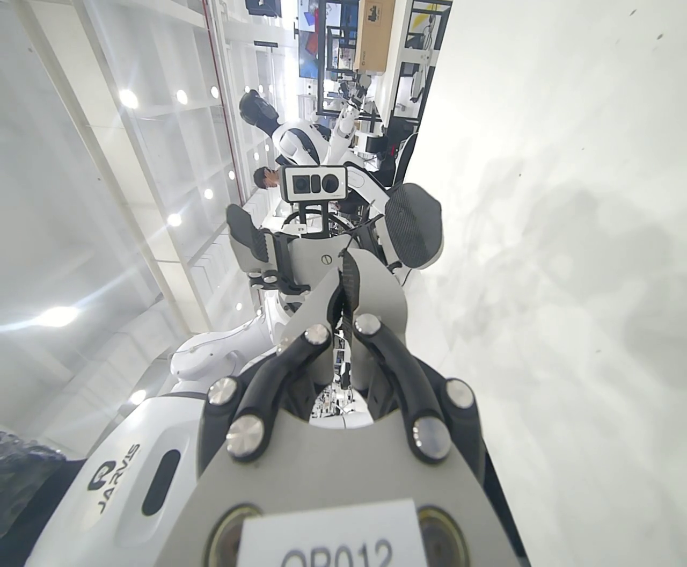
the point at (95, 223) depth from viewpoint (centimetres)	280.4
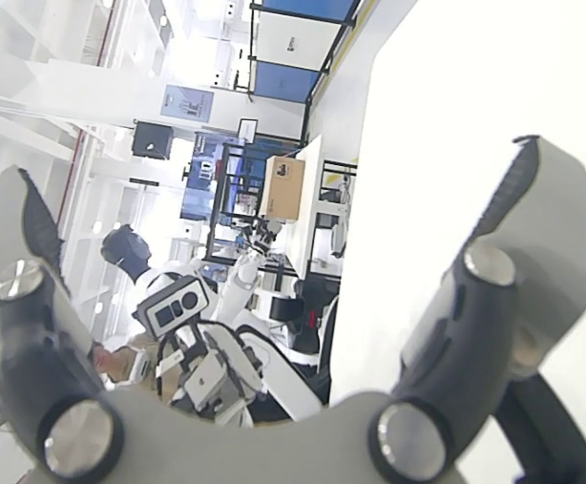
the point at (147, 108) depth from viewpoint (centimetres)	420.0
